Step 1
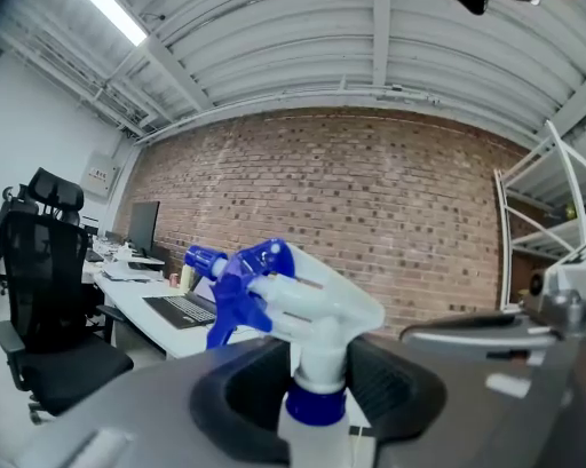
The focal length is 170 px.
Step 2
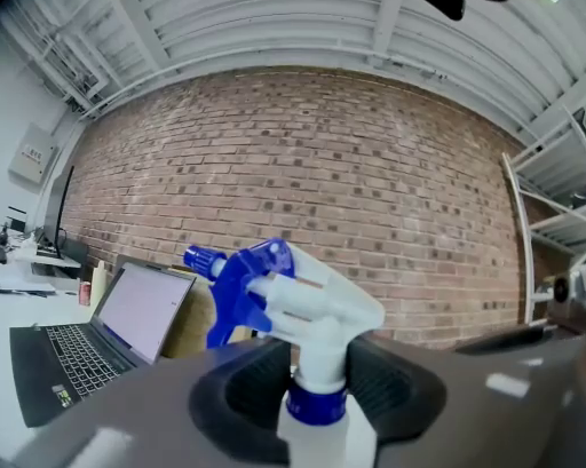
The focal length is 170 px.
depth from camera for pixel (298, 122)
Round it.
Roughly 83 cm from the viewpoint.

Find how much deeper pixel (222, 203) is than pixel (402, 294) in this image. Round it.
Pixel (222, 203) is 17 cm farther back.

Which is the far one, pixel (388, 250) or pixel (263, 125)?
Looks like pixel (263, 125).

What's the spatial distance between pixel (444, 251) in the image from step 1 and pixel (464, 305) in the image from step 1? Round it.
I get 37 cm.

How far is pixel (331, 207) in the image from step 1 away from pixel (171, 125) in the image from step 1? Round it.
About 236 cm apart.

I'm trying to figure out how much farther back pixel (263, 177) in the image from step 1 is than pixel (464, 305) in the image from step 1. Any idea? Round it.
By about 64 cm.

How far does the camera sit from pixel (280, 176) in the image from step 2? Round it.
The camera is 75 cm from pixel (280, 176) in the image from step 2.

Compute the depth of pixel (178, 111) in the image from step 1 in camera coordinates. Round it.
Looks like 200 cm.

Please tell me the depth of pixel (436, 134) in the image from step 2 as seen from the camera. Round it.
Its depth is about 76 cm.

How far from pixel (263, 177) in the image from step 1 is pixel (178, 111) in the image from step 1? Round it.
Straight line: 204 cm.

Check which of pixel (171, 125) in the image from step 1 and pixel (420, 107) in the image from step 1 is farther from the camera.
It would be pixel (171, 125) in the image from step 1.

